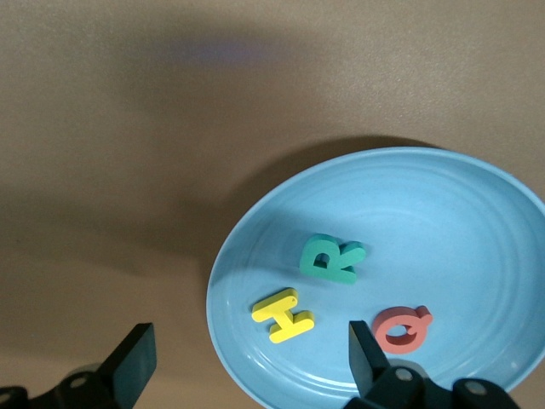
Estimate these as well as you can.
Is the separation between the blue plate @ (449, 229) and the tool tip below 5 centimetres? No
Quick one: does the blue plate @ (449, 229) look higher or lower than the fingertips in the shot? Higher
